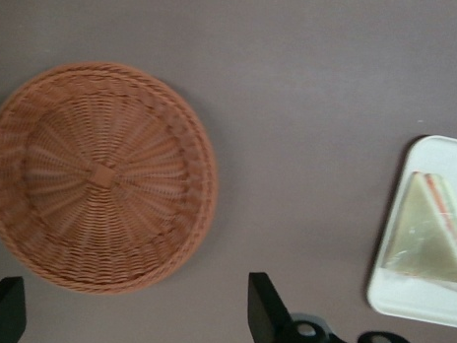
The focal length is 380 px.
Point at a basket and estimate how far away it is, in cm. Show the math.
Position in the image: (98, 167)
Endpoints: (98, 62), (98, 293)
Span in the image = 293 − 62 = 231 px
Real span ≈ 29.1 cm
Distance from the camera = focal length × real span ÷ span in the image = 380 × 29.1 ÷ 231 = 47.9 cm
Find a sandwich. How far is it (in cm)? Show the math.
Position in the image: (429, 247)
Endpoints: (432, 281), (456, 200)
Span in the image = √((456 − 432)² + (281 − 200)²) = 84 px
Real span ≈ 12.0 cm
Distance from the camera = focal length × real span ÷ span in the image = 380 × 12.0 ÷ 84 = 54.3 cm
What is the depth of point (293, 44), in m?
0.498
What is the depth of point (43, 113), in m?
0.492
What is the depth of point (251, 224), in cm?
53.5
